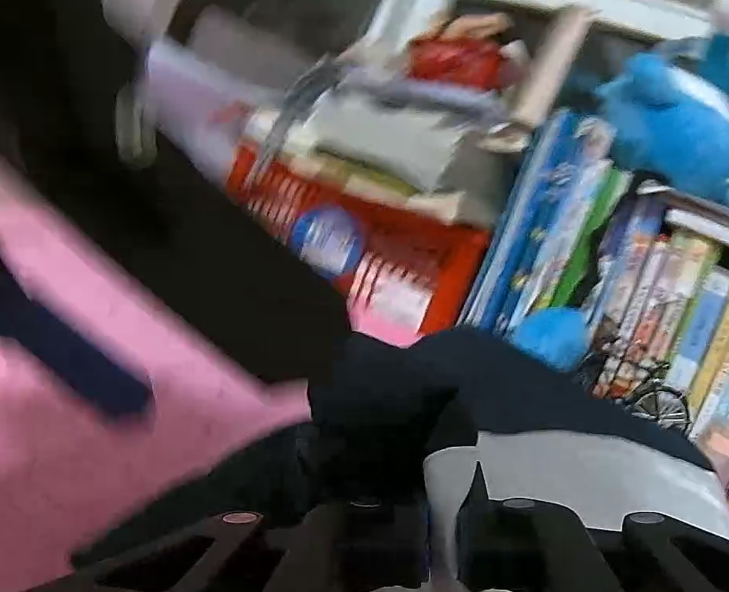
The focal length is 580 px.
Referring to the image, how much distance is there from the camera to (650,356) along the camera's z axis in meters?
0.548

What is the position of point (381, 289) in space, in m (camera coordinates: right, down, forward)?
(0.018, -0.007, 0.646)

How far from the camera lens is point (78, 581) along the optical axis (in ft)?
0.211

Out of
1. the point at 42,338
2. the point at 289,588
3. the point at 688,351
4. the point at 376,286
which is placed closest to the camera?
the point at 289,588

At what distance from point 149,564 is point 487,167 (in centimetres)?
56.1

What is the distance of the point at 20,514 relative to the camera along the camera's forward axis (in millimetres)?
176

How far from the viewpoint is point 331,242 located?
68.5 centimetres

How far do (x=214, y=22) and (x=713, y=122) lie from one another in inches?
23.24

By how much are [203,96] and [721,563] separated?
72.6 cm

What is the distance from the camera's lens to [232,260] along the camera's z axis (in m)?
0.068

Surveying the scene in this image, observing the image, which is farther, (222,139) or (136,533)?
(222,139)

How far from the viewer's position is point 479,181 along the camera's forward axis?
584 millimetres

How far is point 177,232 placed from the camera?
0.212ft

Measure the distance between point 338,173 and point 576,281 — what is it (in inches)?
10.39

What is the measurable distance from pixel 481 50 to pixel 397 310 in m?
0.326

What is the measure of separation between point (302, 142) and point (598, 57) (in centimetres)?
36.3

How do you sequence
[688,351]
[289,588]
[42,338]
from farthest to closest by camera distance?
1. [688,351]
2. [42,338]
3. [289,588]

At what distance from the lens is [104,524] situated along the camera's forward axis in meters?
0.193

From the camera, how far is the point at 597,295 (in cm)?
56.6

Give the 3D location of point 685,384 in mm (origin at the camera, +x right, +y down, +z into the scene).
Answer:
(325, 88, 535)

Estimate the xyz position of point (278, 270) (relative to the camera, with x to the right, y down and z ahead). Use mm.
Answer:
(-10, -3, 71)

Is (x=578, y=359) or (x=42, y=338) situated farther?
(x=578, y=359)

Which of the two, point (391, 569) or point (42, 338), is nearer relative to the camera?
point (391, 569)
